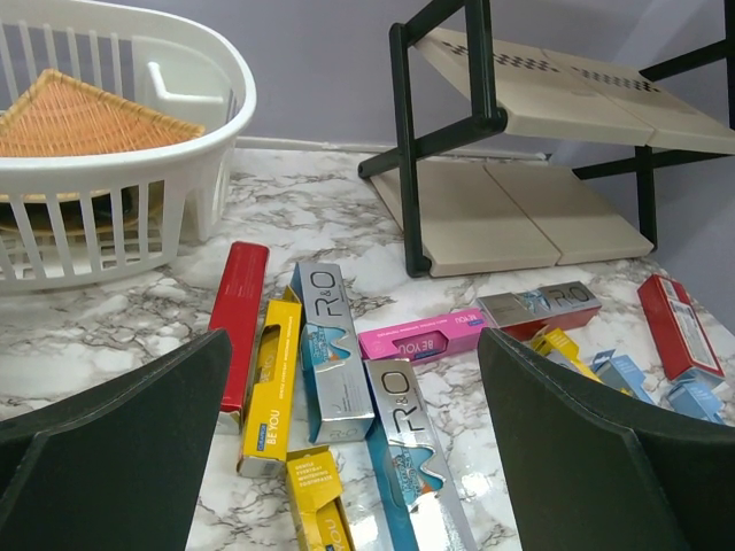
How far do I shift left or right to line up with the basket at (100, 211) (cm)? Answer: left 23.6 centimetres
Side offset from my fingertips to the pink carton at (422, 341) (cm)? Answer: right 6.1 centimetres
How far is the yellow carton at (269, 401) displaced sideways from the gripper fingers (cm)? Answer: left 7.7 centimetres
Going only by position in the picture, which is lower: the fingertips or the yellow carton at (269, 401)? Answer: the yellow carton at (269, 401)
